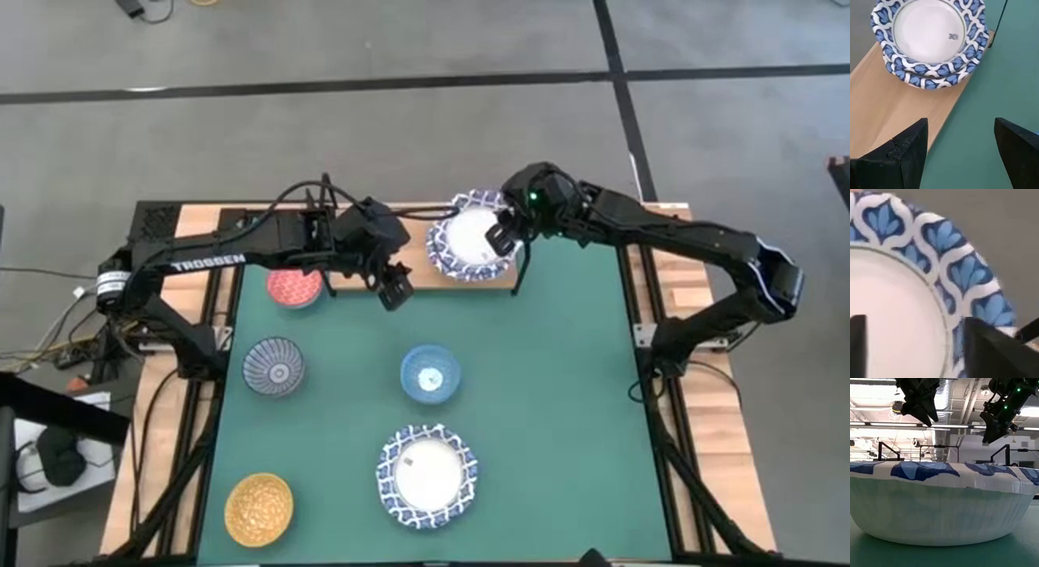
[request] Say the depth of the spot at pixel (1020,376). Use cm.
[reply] 7.3 centimeters
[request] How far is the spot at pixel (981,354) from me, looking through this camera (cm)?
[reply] 9.1 centimeters
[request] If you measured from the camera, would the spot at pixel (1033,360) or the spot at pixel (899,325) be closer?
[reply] the spot at pixel (1033,360)
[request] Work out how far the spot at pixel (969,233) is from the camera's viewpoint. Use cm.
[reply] 145.1 centimeters
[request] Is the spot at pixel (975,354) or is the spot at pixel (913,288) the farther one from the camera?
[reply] the spot at pixel (913,288)
